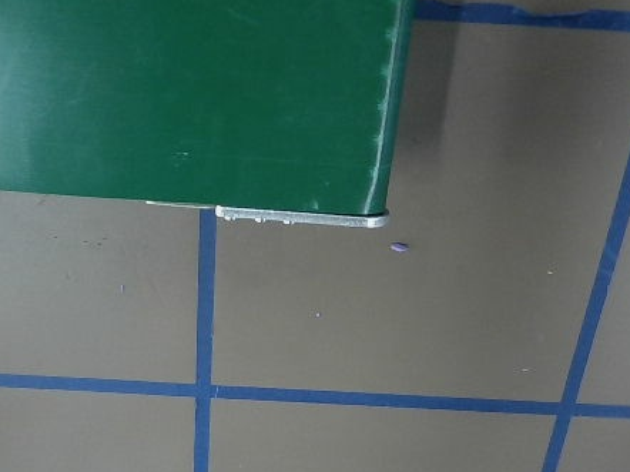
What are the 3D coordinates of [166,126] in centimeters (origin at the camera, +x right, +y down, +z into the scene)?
(-6.6, -4.9, 29.0)

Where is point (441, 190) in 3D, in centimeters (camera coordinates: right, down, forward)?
(7.1, -2.6, 38.3)

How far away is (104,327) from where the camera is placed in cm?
40.3

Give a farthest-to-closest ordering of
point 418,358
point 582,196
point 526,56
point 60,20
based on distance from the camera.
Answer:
point 418,358 → point 582,196 → point 526,56 → point 60,20

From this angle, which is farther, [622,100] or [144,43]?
[622,100]

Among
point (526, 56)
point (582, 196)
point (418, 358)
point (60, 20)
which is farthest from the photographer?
point (418, 358)

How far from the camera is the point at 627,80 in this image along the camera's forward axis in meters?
0.366

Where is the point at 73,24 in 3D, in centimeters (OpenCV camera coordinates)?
(-10.2, -8.9, 27.5)

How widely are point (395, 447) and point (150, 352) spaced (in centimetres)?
17.7

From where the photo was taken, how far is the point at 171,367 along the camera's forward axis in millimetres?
416

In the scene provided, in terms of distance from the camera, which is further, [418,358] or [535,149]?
[418,358]

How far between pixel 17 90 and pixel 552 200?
0.289 meters

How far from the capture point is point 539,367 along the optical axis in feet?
1.407

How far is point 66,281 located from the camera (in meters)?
0.391

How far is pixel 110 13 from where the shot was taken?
0.900 ft

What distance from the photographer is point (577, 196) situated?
1.275ft

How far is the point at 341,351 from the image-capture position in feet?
1.371

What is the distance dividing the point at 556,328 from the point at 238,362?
20.0 cm

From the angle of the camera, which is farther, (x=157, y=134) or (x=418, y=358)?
(x=418, y=358)

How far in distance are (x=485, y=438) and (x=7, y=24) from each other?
1.230 ft

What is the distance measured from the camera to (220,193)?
299mm

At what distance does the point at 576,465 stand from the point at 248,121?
339mm

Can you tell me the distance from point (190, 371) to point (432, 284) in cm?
16.2
